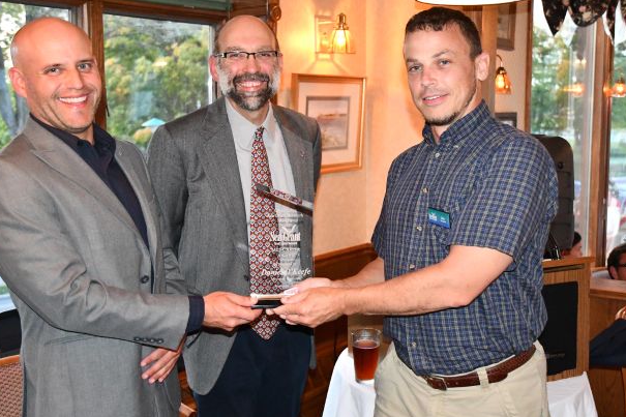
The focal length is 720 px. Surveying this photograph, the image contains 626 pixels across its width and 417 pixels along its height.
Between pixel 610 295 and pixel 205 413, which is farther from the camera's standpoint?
pixel 610 295

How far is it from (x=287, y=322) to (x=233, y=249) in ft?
0.98

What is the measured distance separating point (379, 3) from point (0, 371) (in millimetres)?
3120

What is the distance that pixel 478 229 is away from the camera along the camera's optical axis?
5.68 ft

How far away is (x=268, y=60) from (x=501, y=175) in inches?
38.5

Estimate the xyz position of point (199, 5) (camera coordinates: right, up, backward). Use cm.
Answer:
(-58, 103, -363)

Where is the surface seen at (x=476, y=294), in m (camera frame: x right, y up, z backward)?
(0.40, -0.21, -1.76)

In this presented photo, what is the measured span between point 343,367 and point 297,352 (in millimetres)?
349

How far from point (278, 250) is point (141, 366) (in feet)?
1.86

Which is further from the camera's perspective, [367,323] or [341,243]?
[341,243]

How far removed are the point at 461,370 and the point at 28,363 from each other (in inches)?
43.2

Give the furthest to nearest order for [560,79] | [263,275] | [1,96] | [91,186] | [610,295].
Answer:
1. [560,79]
2. [610,295]
3. [1,96]
4. [263,275]
5. [91,186]

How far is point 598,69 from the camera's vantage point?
270 inches

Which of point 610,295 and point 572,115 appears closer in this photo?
point 610,295

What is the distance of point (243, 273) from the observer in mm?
2301

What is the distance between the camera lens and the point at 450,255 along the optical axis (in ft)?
5.80

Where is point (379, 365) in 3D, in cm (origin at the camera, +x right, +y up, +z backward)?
(19, -46, -209)

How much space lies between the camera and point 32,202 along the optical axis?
1744 millimetres

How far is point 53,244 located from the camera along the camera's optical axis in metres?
1.75

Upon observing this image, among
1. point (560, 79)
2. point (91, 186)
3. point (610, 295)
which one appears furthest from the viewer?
point (560, 79)

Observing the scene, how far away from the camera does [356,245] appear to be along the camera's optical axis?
4512 mm

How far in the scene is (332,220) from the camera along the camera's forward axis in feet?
14.1

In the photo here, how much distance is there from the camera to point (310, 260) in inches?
96.6
